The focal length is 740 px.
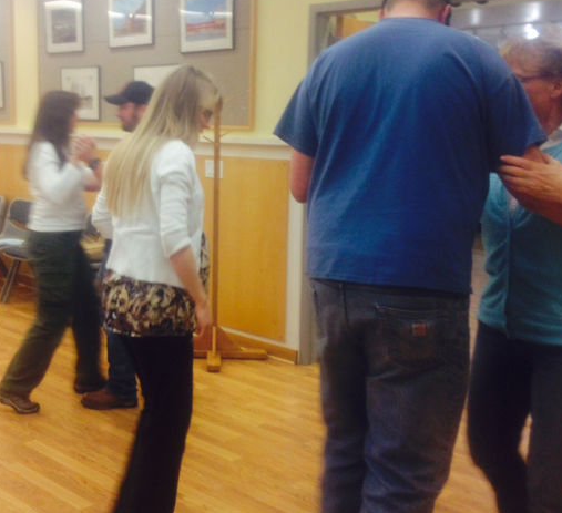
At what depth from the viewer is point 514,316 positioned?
5.37 ft

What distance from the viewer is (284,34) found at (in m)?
4.21

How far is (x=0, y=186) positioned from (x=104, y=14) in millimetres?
1988

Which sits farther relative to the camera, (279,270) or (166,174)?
(279,270)

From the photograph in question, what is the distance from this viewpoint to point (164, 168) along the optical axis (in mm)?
1985

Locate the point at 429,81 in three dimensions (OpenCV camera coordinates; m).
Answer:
(0.27, -0.32, 1.35)

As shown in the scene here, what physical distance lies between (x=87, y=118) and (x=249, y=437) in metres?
3.18

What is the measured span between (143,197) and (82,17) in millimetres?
3810

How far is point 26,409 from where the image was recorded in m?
3.38

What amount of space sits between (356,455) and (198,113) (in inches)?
42.6

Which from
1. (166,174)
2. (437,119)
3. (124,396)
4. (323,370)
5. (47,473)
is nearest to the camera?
(437,119)

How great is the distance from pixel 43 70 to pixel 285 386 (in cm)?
337

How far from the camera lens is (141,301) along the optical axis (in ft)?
6.59

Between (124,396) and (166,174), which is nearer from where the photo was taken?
(166,174)

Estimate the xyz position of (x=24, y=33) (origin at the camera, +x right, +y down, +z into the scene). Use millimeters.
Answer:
(-2044, -1778, 5868)

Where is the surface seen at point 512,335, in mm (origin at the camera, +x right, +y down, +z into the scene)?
(519, 176, 1651)

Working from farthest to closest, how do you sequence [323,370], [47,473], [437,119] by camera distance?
1. [47,473]
2. [323,370]
3. [437,119]

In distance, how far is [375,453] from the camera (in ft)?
4.82

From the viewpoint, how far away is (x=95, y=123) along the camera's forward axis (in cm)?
542

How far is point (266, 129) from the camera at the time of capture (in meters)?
4.37

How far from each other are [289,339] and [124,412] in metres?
1.24

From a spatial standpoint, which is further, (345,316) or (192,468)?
(192,468)

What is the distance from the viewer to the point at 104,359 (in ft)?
14.6
